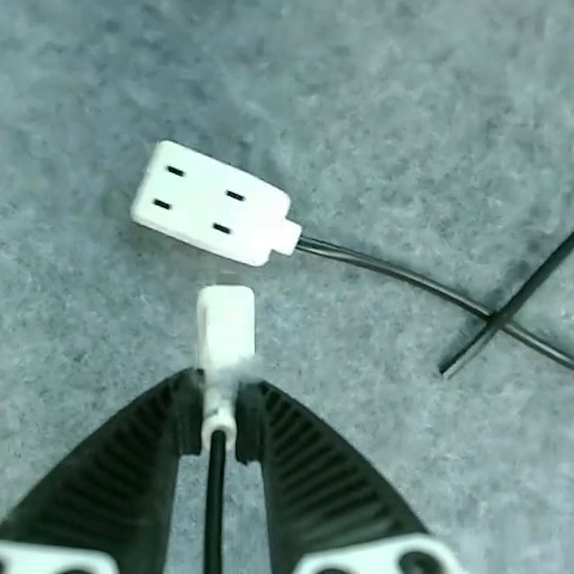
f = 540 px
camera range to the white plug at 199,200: 18 cm.
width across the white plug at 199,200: 3 cm.
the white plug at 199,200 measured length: 6 cm.
